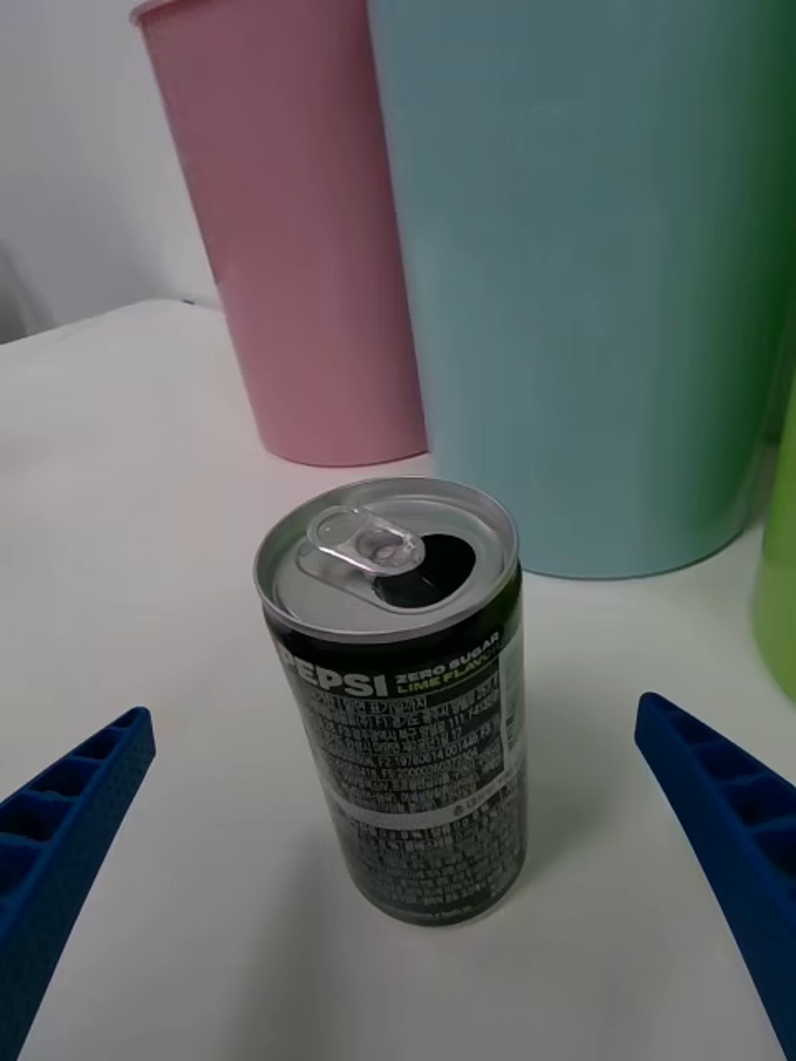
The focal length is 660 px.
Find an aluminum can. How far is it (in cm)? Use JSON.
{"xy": [400, 698], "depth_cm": 11.6}
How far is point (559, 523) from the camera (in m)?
0.256
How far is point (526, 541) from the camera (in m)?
0.268
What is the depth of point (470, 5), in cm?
16.9
